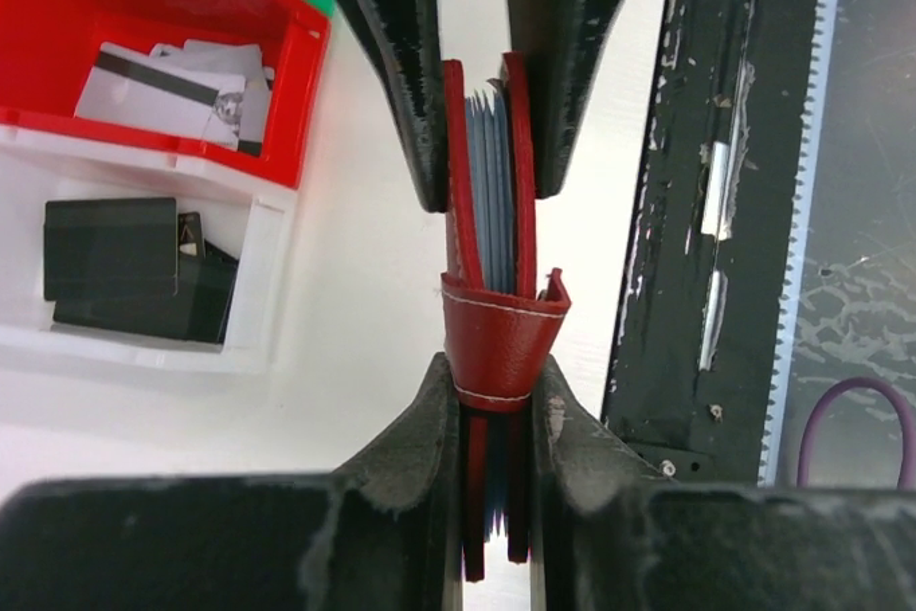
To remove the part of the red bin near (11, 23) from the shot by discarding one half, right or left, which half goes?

left

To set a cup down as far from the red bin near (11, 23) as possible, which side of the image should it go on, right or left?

right

